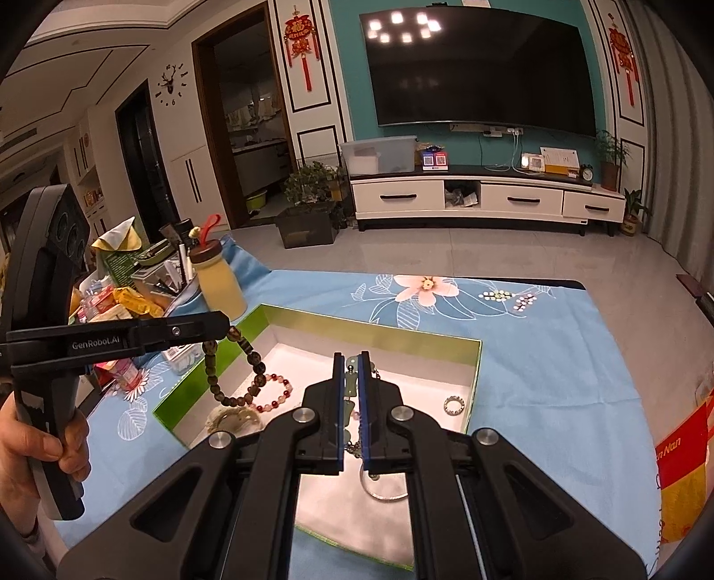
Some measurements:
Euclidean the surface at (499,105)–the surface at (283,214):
1.72 m.
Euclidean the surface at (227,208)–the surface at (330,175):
1.28 m.
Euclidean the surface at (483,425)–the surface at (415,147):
1.68 m.
